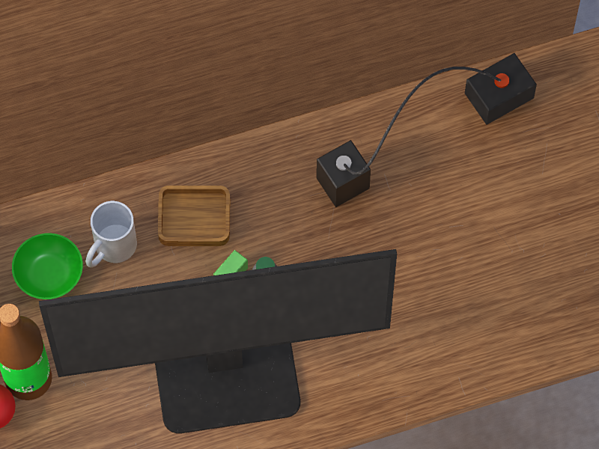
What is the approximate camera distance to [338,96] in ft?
16.479

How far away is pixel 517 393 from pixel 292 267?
580 mm

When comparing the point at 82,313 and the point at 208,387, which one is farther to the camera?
the point at 208,387

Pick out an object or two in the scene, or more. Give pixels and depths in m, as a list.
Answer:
- bottle [22,355]: 3.967 m
- monitor [222,334]: 3.964 m

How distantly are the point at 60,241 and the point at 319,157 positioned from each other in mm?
441

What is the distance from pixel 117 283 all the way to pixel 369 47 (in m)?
0.878

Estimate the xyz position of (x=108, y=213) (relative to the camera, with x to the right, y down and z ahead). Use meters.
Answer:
(-0.308, -0.017, 4.206)

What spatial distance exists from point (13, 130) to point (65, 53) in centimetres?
27.1

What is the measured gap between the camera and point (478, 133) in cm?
431.9

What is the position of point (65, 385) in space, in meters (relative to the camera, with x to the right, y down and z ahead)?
(-0.373, 0.256, 4.156)

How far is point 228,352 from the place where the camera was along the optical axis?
4046 millimetres

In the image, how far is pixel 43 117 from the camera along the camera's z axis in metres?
4.691

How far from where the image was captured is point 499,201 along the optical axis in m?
4.274

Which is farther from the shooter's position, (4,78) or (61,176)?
(61,176)

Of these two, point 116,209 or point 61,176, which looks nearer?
point 116,209

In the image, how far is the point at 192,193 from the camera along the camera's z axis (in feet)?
14.029

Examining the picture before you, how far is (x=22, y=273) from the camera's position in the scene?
13.827ft

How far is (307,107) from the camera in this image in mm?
5021
